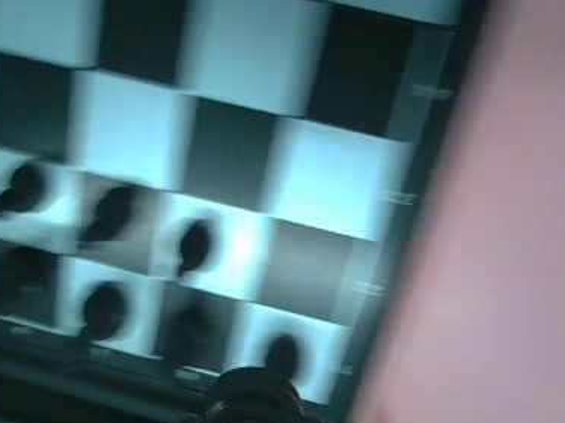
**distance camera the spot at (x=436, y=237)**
About 7.6 in from the camera.

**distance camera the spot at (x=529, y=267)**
About 7.7 in from the camera.

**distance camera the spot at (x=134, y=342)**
About 8.1 in from the camera.

